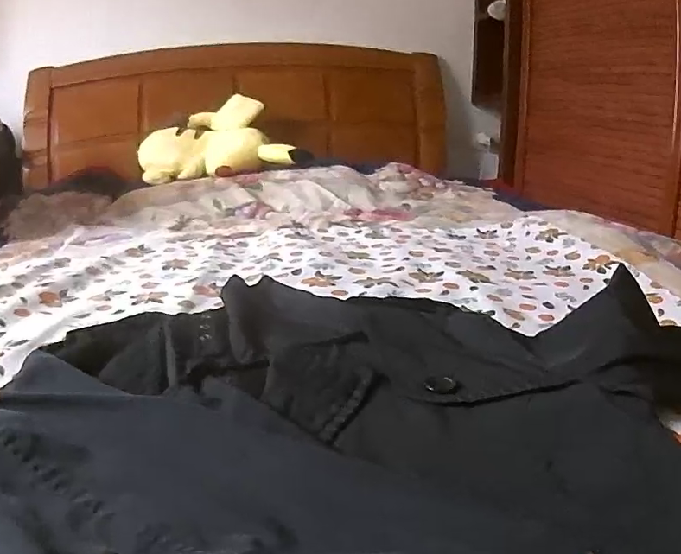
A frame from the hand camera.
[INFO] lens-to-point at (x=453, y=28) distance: 199 centimeters.
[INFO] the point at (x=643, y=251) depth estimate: 73 centimeters.
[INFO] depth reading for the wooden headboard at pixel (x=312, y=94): 184 centimeters.
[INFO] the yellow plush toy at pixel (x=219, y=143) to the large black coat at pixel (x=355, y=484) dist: 149 centimeters.
